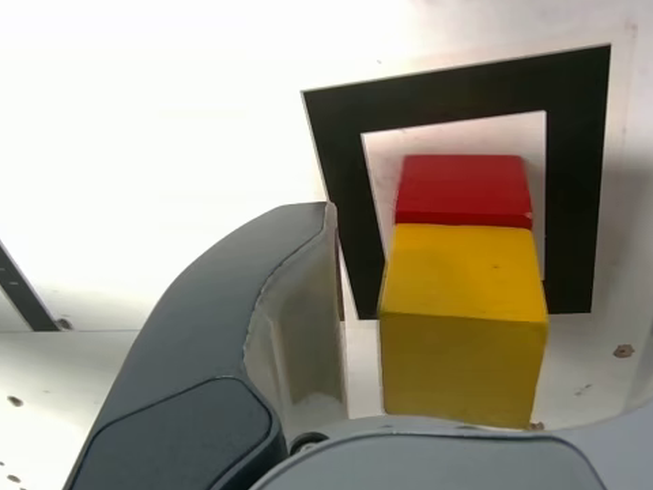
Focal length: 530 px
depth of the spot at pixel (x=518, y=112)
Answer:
6.8 inches
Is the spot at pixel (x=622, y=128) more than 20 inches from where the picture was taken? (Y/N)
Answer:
N
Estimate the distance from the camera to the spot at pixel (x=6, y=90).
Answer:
8.2 inches
